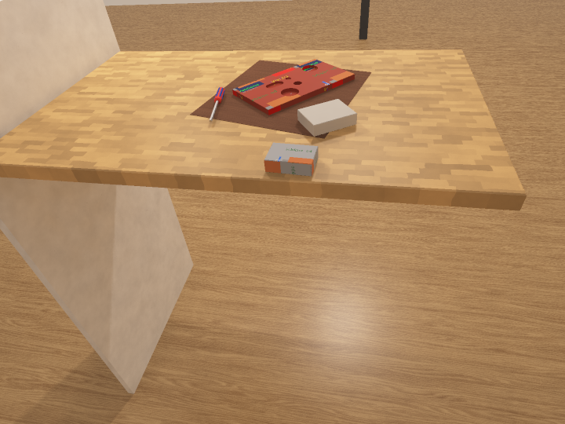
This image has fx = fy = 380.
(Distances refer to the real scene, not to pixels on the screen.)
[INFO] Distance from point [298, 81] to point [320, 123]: 8 in
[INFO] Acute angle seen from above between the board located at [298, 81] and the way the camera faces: 56 deg
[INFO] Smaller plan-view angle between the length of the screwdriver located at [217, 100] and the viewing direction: 5 deg
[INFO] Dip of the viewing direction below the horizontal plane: 42 deg
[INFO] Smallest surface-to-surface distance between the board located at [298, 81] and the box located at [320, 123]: 2 in
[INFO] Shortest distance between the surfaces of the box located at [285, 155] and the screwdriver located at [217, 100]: 6 in
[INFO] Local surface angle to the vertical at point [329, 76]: 90 deg
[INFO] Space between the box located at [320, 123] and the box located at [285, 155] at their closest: 2 in
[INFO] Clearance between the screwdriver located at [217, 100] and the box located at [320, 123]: 6 in
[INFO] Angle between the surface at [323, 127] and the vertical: 1 deg
